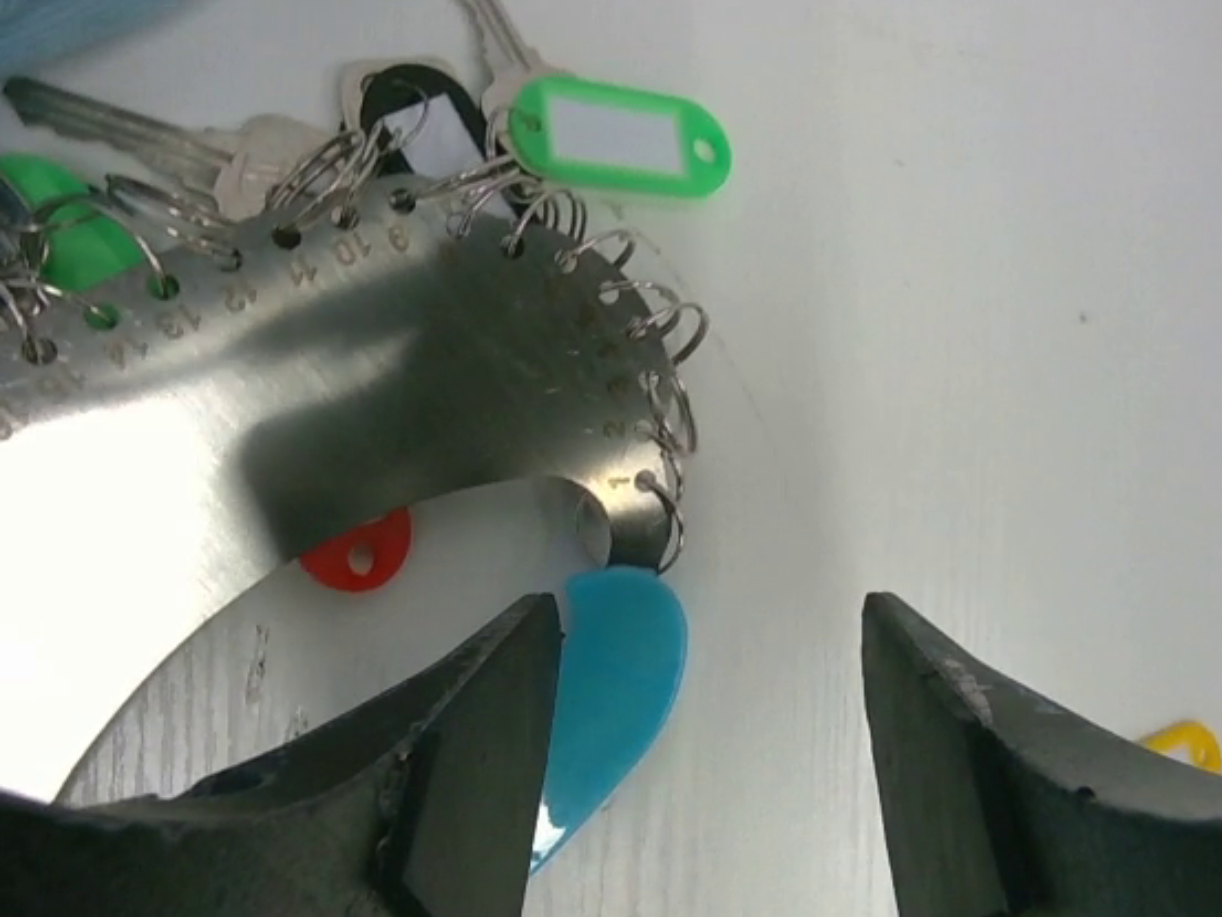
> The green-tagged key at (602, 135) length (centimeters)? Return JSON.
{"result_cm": 4.8}
